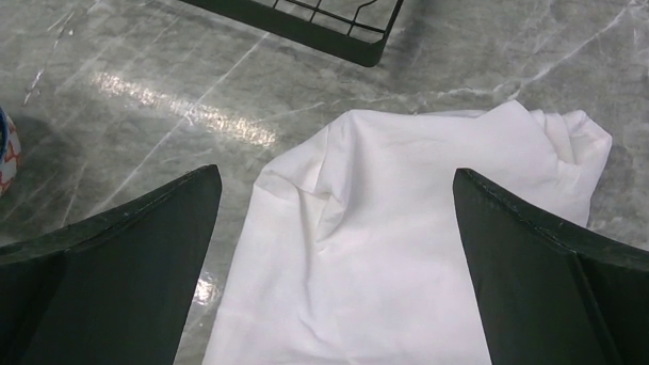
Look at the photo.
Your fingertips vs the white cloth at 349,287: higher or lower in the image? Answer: The fingertips are higher in the image.
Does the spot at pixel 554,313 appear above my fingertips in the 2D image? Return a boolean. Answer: False.
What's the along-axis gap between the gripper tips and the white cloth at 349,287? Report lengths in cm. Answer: 3.3 cm from the fingertips.
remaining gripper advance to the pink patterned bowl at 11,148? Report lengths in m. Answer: The pink patterned bowl at 11,148: 0.108 m.
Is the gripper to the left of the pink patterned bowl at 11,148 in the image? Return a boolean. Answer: false
